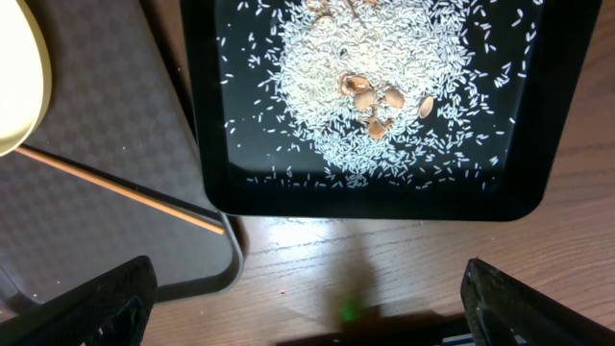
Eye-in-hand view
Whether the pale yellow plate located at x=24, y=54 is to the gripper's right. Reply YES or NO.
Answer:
NO
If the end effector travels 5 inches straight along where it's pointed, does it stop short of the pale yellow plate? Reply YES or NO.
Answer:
YES
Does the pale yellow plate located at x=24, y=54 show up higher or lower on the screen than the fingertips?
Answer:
higher
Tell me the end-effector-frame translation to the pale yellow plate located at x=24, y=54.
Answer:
left by 9.5 inches, up by 2.1 inches and forward by 8.2 inches
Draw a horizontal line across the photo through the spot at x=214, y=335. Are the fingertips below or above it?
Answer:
above
